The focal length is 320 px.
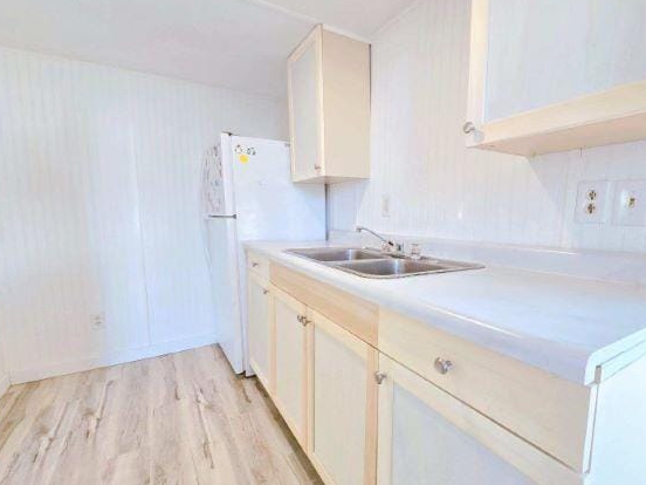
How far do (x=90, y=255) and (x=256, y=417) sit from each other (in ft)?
5.38

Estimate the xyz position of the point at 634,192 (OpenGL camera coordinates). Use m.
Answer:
(0.84, 0.13, -0.82)

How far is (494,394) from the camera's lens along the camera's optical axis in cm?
54

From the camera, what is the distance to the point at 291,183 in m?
2.25

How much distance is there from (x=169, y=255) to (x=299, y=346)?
1703 millimetres

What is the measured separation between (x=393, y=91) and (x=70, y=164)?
2.15m

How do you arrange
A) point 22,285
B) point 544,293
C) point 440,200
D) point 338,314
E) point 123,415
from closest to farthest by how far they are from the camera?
point 544,293, point 338,314, point 440,200, point 123,415, point 22,285

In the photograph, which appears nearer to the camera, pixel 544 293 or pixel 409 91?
pixel 544 293

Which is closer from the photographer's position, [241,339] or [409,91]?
[409,91]

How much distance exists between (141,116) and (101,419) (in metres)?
1.98

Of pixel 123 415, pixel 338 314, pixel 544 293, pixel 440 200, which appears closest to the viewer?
pixel 544 293

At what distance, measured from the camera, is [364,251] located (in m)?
1.73

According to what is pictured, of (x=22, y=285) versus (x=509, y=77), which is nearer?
(x=509, y=77)

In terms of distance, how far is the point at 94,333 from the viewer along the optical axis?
94.2 inches

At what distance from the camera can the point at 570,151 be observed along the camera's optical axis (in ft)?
3.14

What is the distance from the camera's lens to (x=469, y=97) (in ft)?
2.98

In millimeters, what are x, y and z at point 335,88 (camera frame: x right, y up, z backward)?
(76, 847, -1788)

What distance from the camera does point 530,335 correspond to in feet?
1.56

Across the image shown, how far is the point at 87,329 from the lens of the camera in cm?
237

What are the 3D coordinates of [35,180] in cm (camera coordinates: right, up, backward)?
(-183, 39, -219)

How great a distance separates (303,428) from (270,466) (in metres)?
0.28

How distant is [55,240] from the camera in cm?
227

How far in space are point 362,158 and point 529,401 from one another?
1.59 meters
